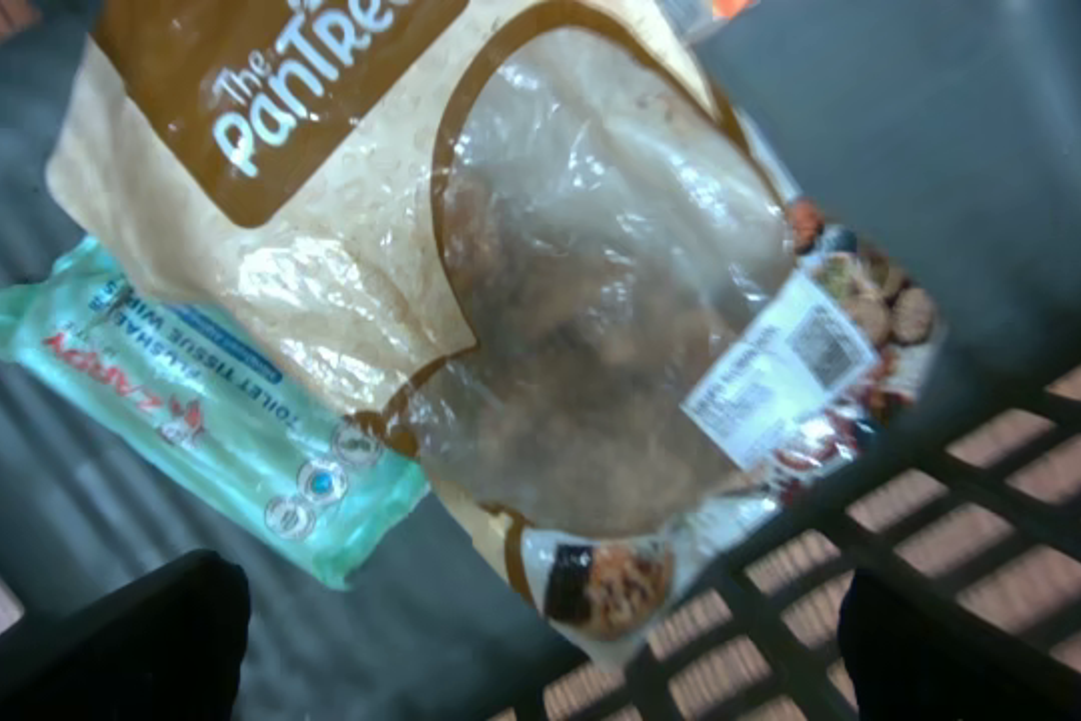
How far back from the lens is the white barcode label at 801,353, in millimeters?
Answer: around 172 millimeters
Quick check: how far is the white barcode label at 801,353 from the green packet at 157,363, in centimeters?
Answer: around 17.2 centimeters
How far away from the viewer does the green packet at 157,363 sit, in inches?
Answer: around 6.8 inches
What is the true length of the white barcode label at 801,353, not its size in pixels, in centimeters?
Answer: around 4.8 centimeters
